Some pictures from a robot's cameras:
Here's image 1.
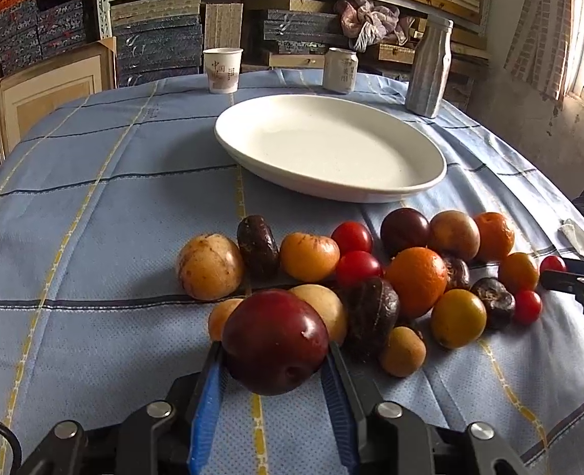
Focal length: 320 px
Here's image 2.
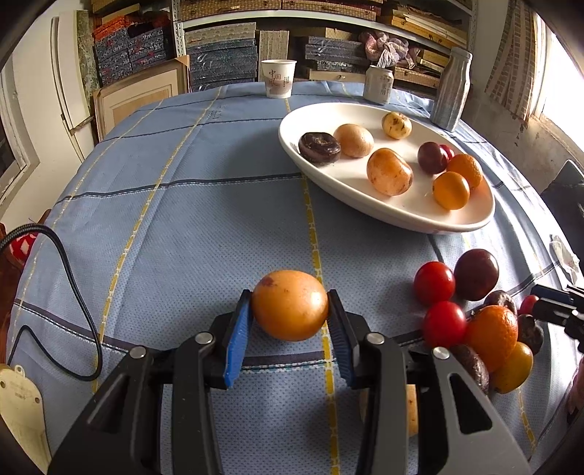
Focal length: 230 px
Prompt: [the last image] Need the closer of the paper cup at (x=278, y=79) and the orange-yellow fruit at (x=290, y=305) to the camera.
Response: the orange-yellow fruit

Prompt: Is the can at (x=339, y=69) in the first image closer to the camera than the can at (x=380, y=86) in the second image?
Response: no

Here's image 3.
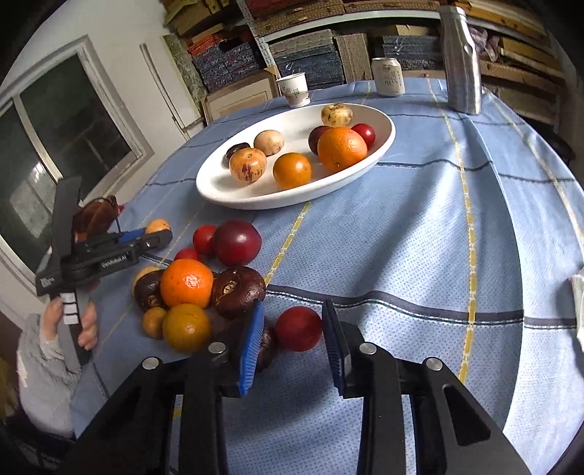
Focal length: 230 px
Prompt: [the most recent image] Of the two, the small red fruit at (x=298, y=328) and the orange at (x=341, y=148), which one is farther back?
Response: the orange

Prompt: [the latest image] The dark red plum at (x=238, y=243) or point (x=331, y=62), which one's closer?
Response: the dark red plum at (x=238, y=243)

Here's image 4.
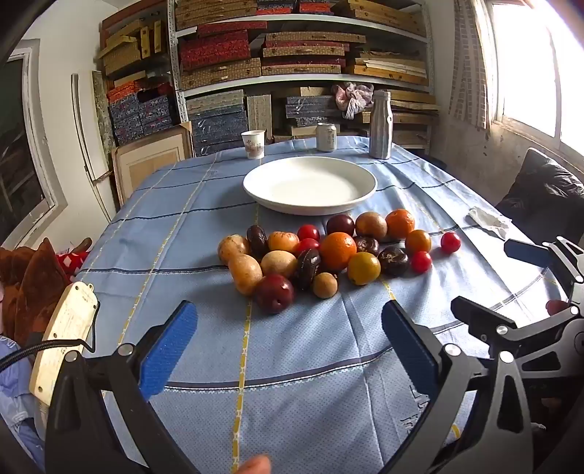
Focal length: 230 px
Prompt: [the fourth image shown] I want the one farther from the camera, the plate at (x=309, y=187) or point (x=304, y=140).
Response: point (x=304, y=140)

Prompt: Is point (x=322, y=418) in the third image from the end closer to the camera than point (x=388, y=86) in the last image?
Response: yes

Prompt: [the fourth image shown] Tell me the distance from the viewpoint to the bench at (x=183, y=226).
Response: 37.7 cm

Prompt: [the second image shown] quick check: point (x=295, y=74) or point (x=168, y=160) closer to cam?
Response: point (x=168, y=160)

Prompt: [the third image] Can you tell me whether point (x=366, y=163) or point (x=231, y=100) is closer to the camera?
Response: point (x=366, y=163)

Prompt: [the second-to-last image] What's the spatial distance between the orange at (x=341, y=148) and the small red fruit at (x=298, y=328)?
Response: 15.2 cm

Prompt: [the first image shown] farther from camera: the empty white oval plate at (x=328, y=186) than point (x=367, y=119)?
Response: no

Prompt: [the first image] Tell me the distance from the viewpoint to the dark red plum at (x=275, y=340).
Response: 10.2 cm

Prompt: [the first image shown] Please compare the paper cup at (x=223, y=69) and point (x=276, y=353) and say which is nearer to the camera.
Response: point (x=276, y=353)

